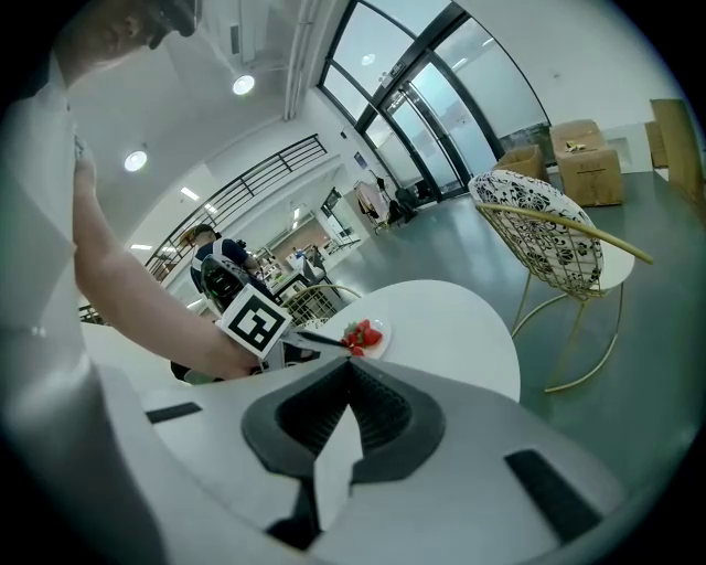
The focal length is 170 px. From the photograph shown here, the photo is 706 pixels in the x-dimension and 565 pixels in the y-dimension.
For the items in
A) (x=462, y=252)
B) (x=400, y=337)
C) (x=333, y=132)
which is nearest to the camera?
(x=400, y=337)

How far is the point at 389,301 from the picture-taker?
400 millimetres

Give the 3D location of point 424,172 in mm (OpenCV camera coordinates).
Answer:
(1547, -2256, 3096)

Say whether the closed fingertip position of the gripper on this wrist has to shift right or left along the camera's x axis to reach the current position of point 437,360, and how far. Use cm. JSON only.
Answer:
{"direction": "right", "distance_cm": 12.5}

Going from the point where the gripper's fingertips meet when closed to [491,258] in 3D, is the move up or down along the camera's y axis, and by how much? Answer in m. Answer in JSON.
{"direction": "up", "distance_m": 0.230}

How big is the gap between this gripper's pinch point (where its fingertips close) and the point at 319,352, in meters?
0.14

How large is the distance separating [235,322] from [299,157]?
5.49 meters

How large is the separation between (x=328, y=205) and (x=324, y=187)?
0.62m

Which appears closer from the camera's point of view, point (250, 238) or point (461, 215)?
point (461, 215)

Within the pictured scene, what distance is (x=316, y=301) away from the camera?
84.96 inches

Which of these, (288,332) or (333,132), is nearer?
(288,332)

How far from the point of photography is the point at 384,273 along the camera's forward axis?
255.5cm

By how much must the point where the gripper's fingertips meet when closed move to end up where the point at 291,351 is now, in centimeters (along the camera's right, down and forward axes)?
(-7.8, 5.1, 10.8)

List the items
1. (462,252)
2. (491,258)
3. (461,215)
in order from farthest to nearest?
(461,215)
(462,252)
(491,258)

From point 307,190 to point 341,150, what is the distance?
152.7 centimetres

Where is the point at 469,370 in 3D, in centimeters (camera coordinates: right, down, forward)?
(14.2, 11.3, 16.2)

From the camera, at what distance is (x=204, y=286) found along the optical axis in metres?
0.99

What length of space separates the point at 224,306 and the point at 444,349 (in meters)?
1.45

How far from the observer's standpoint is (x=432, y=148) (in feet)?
8.49

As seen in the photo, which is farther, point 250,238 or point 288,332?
point 250,238

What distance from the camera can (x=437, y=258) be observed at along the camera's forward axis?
1.93 metres

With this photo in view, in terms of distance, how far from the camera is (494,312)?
0.644 ft

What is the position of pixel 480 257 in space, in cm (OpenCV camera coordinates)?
(130.0, -19.8, 144.8)

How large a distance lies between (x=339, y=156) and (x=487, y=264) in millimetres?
4828

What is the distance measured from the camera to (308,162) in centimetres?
402.9

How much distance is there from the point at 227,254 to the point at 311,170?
409.9cm

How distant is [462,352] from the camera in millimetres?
187
